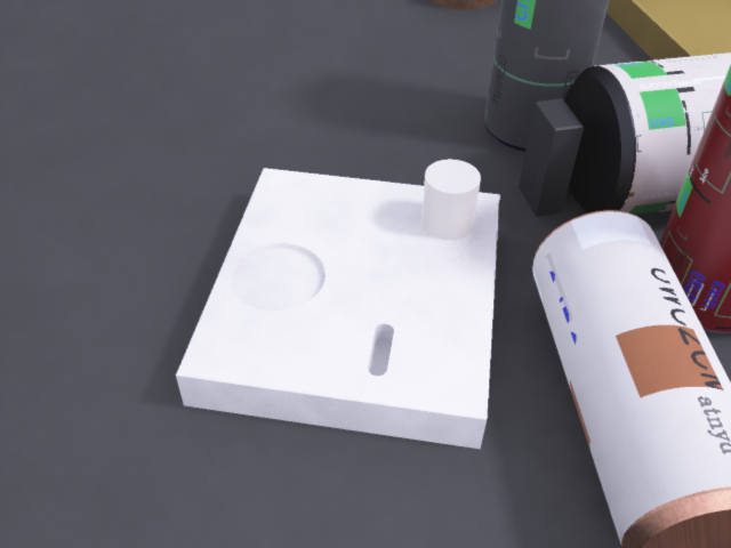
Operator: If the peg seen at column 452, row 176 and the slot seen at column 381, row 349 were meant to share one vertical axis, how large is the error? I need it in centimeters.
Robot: 8.3 cm
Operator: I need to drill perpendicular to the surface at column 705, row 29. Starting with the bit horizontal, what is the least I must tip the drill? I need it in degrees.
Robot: 90 degrees
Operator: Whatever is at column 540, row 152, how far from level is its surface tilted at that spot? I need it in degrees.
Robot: 90 degrees
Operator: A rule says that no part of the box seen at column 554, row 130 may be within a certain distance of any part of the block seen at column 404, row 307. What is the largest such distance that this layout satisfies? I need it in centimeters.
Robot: 2.3 cm
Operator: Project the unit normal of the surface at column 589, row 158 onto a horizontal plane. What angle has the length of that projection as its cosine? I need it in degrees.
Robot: 0 degrees
